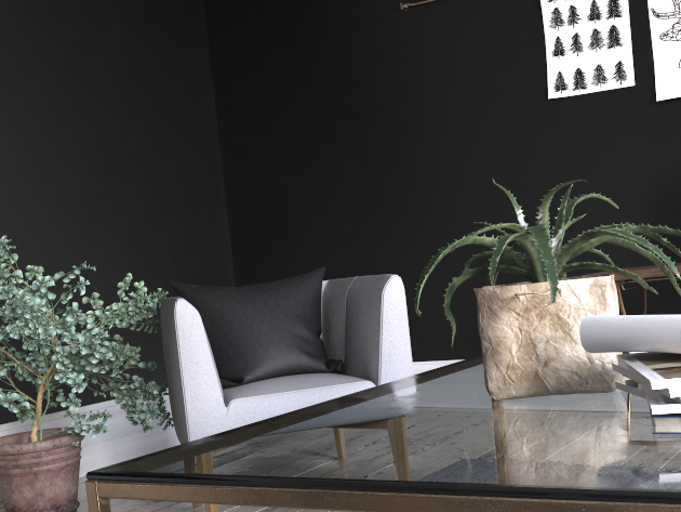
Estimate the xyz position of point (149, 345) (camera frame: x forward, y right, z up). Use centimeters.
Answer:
(502, -101, -48)

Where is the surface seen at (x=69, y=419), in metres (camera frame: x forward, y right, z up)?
(4.48, -1.29, -0.78)

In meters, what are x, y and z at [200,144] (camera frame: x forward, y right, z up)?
(5.56, -0.81, 0.64)

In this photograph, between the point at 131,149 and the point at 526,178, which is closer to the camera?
the point at 526,178

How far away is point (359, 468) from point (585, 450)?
0.89ft

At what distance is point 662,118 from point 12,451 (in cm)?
307

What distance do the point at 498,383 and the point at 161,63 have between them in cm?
413

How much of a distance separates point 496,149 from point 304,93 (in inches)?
47.1

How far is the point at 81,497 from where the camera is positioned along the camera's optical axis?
400 cm

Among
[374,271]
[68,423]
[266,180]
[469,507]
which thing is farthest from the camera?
[266,180]

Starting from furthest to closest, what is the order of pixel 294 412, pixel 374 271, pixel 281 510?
pixel 374 271 → pixel 281 510 → pixel 294 412

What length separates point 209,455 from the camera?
1.39m

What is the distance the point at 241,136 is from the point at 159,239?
851 millimetres

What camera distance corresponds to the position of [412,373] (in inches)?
129

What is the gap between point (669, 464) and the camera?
3.39 feet

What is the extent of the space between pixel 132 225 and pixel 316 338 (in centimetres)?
187

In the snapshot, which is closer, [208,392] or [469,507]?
[469,507]

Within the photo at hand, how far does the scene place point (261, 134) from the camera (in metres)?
5.54

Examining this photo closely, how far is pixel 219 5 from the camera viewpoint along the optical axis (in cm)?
566

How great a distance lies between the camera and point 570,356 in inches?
62.6

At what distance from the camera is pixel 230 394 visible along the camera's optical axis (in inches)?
127

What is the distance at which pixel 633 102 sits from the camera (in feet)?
14.5

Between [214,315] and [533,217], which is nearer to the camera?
[214,315]
